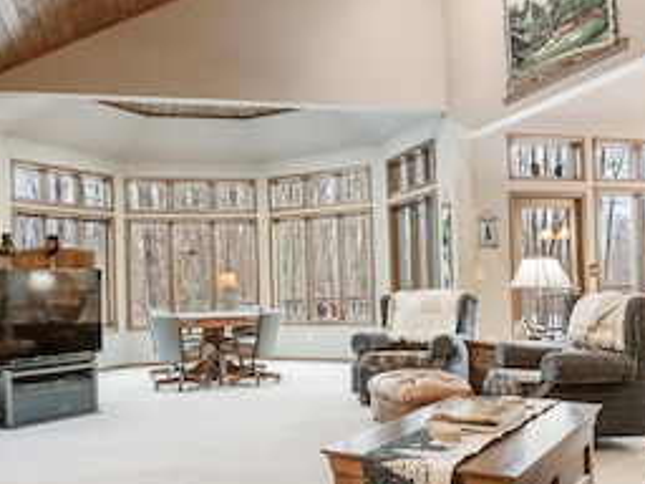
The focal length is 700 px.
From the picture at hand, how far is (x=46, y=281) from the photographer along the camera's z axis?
19.3 ft

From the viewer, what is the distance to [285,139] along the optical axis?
1000cm

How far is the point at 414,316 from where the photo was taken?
21.2 ft

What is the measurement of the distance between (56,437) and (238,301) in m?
5.42

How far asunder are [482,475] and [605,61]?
404 cm

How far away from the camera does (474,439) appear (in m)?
2.44

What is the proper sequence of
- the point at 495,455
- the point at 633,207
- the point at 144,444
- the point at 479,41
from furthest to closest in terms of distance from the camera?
1. the point at 633,207
2. the point at 479,41
3. the point at 144,444
4. the point at 495,455

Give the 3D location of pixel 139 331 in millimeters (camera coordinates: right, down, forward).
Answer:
(-2590, 1298, 9846)

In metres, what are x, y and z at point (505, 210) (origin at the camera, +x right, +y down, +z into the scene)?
(1.96, -0.31, 7.60)

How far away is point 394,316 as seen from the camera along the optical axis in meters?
6.70

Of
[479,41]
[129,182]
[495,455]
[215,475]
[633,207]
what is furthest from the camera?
[129,182]

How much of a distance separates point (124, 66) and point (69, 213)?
337cm

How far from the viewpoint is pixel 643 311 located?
4165 millimetres

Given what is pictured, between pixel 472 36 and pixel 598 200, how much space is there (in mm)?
2490

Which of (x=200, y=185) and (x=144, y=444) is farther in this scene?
(x=200, y=185)

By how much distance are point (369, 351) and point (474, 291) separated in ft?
5.27

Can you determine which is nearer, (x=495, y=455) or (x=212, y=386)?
(x=495, y=455)

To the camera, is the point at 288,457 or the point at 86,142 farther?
the point at 86,142

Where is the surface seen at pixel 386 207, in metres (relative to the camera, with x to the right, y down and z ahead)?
(0.84, -0.41, 9.27)

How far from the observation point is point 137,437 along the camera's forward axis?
16.1ft

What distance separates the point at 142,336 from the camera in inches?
387

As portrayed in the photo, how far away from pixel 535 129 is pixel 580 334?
3.93m

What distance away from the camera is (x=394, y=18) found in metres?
7.53
